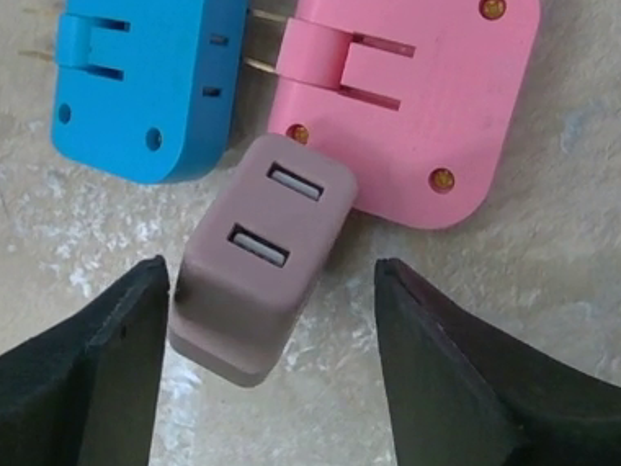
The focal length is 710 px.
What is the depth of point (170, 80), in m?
0.171
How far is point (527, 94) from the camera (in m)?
0.167
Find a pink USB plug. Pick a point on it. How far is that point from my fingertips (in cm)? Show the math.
Where the fingertips would meet: pixel (272, 270), depth ≈ 14.8 cm
Pink USB plug: pixel (265, 233), depth ≈ 13.5 cm
Forward = object depth − fingertip depth = 13.5 − 14.8 = -1.3 cm
Right of the fingertips ≈ -0.1 cm
Down from the fingertips ≈ -0.9 cm
Distance = √(forward² + right² + down²) = √((-1.3)² + (-0.1)² + (-0.9)²) = 1.6 cm
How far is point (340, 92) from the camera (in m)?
0.170
